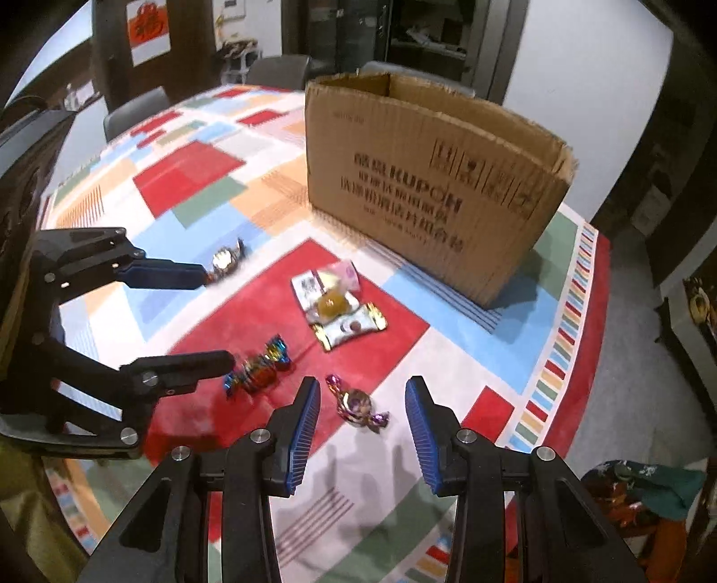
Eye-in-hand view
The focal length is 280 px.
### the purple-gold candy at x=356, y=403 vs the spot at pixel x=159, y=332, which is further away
The spot at pixel x=159, y=332 is deeper.

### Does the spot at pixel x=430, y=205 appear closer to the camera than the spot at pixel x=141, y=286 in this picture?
nope

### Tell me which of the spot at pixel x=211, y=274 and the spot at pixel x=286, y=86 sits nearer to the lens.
the spot at pixel x=211, y=274

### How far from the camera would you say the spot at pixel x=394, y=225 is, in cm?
That's 25.1 centimetres.

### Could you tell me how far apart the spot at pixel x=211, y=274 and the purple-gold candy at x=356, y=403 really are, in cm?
It's about 19.2 centimetres.

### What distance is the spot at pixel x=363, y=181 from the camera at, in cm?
Looks like 23.6 centimetres.

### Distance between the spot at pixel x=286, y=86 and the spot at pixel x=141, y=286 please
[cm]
Around 91.3 centimetres, point to point.

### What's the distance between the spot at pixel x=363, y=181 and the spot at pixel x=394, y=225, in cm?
roughly 5.1 centimetres

